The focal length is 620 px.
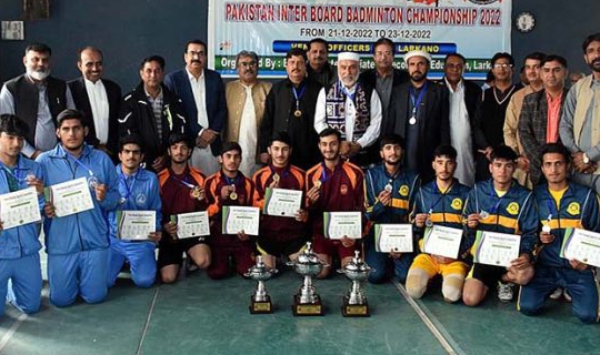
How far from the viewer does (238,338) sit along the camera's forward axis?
12.0ft

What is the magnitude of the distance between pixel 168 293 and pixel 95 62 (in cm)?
199

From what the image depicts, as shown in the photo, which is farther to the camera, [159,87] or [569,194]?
[159,87]

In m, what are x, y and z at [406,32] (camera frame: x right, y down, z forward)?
(1.42, -1.94, 8.38)

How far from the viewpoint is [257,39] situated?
26.7ft

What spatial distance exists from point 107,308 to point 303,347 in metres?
1.42

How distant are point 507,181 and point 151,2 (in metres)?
5.54

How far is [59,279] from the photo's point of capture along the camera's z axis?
4118 millimetres

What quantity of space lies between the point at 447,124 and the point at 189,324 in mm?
2727

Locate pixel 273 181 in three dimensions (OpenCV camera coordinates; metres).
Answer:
(-0.21, 0.03, 4.97)

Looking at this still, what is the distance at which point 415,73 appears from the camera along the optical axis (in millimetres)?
5182

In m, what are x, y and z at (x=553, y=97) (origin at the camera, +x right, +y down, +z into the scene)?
(1.88, -0.60, 4.70)

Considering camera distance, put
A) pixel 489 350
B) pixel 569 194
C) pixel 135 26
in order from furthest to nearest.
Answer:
1. pixel 135 26
2. pixel 569 194
3. pixel 489 350

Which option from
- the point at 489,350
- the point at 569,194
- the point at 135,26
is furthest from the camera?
the point at 135,26

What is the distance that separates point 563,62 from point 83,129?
3480mm

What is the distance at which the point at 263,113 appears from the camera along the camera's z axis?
17.7ft

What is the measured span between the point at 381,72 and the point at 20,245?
126 inches

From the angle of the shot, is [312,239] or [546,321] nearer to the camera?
[546,321]

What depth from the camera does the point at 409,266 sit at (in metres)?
4.81

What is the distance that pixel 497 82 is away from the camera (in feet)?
17.7

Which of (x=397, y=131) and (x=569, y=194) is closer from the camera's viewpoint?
(x=569, y=194)

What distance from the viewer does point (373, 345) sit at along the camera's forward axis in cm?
362

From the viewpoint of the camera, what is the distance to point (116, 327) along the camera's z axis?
377 centimetres
